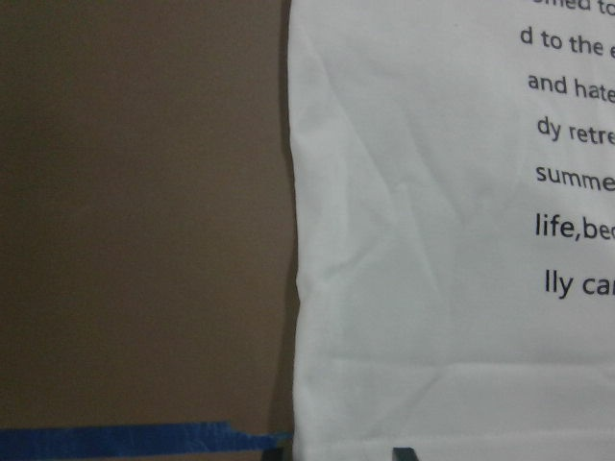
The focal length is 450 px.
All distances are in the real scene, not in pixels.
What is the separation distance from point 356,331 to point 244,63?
113 millimetres

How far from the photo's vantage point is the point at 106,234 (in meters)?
0.16

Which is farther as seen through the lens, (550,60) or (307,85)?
(550,60)

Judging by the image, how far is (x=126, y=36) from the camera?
0.17 meters

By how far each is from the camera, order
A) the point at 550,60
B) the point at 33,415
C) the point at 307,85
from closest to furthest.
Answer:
the point at 33,415 < the point at 307,85 < the point at 550,60

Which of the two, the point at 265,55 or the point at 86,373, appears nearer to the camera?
the point at 86,373

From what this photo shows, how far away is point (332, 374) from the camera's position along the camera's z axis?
0.16 meters

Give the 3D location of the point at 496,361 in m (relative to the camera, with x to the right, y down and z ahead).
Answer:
(0.073, 0.050, 0.173)

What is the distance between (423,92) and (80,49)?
0.14m

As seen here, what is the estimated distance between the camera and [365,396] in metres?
0.16

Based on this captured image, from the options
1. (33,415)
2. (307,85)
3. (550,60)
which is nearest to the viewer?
(33,415)

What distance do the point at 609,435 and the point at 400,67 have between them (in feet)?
0.56

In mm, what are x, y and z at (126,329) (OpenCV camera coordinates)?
(-63, 33, 154)

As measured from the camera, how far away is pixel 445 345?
0.560ft

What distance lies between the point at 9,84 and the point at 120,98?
0.04 metres

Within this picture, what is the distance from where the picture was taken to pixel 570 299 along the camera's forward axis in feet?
0.59

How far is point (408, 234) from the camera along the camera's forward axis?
6.89 inches

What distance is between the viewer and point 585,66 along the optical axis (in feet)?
0.68

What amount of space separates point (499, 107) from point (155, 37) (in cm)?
14.4

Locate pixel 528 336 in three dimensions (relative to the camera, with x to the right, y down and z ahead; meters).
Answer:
(0.087, 0.041, 0.177)

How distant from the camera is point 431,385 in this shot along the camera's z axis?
0.17m

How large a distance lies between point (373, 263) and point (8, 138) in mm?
138

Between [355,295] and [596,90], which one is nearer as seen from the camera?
[355,295]
